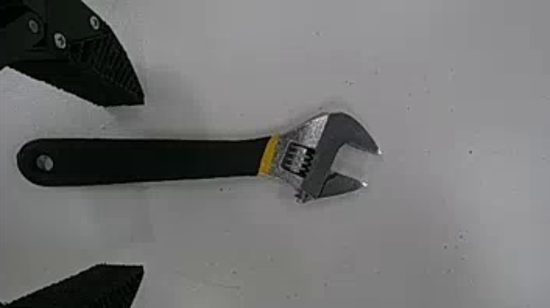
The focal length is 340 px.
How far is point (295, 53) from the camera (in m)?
0.188
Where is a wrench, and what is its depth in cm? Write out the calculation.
Position in the image: (292, 157)
Opposite edges: (33, 183), (379, 151)
Apparent span = sqrt((379 - 33)^2 + (183 - 151)^2) = 347 px
Actual span: about 19.0 cm
Depth = focal length * actual span / apparent span = 340 * 19.0 / 347 = 18.6 cm
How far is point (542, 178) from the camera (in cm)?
21.4
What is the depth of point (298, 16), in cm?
18.6
